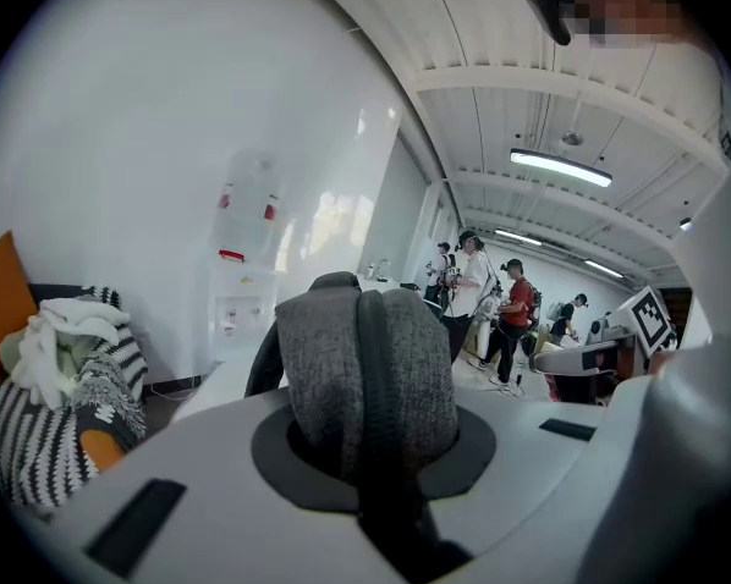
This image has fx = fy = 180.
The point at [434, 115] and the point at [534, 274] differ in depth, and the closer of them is the point at [434, 115].
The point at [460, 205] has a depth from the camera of 374 centimetres.
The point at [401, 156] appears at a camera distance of 194 centimetres.
